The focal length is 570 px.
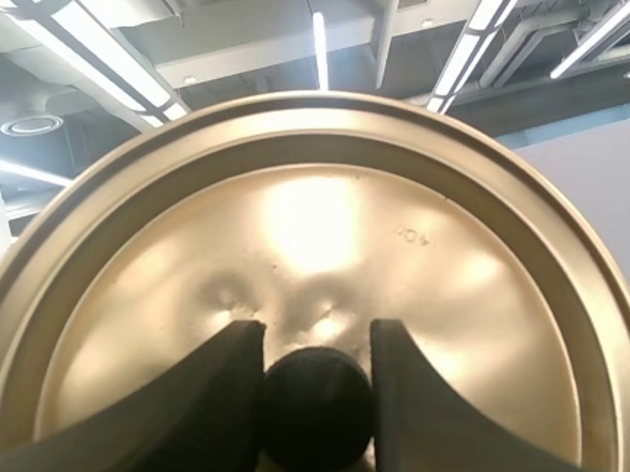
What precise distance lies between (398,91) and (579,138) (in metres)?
4.335

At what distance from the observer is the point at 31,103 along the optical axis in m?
3.487

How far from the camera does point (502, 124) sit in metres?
4.872

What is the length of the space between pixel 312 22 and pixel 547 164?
10.773 feet

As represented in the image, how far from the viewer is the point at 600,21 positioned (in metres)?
3.721

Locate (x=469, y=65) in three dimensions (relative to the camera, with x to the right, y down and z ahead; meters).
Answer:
(0.996, -1.103, 3.526)

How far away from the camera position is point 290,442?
0.118m

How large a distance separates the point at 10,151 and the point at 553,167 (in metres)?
4.231

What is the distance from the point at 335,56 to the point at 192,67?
47.39 inches

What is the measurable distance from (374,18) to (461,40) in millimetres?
689

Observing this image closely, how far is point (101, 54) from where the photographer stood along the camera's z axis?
2504 mm

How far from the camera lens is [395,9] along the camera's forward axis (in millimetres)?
3394

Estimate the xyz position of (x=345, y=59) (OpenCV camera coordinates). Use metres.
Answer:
(0.250, -1.430, 4.523)

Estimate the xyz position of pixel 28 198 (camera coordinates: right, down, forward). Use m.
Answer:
(-2.158, -0.296, 4.542)

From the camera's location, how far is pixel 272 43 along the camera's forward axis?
12.177 ft

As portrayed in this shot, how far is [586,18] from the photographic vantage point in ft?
13.270

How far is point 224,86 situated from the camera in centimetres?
446.4
